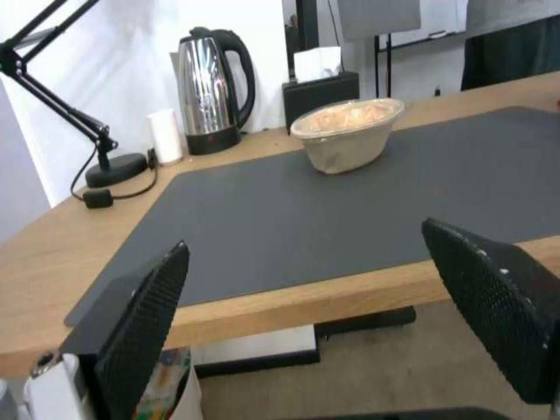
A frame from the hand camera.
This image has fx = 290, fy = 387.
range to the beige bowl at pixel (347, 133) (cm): 42.4
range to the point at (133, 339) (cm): 7.9
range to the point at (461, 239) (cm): 9.9
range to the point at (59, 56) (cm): 78.9
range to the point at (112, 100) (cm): 83.0
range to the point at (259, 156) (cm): 64.7
